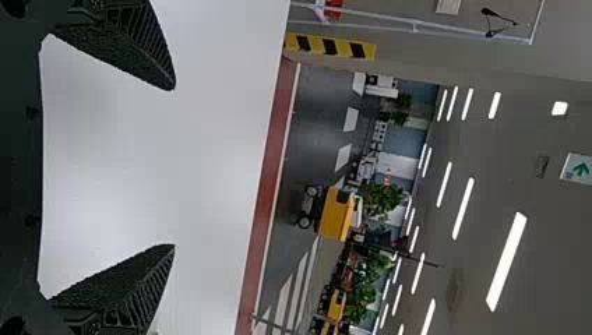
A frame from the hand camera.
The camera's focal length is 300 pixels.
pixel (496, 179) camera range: 468 centimetres
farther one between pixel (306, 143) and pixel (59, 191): Pixel (306, 143)
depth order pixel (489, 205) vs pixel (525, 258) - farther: Pixel (489, 205)
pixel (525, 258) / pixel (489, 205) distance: 160 centimetres
